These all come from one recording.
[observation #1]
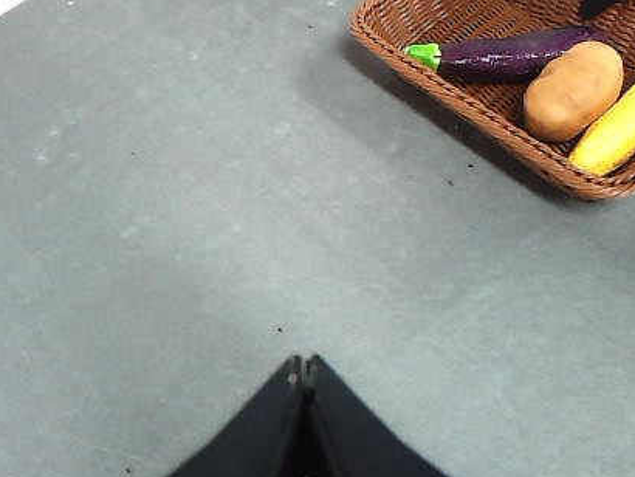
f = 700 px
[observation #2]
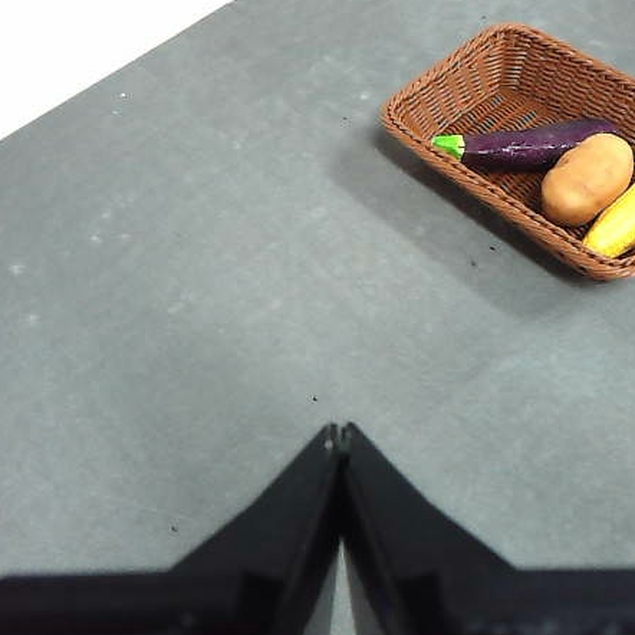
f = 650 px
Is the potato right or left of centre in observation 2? right
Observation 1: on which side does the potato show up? right
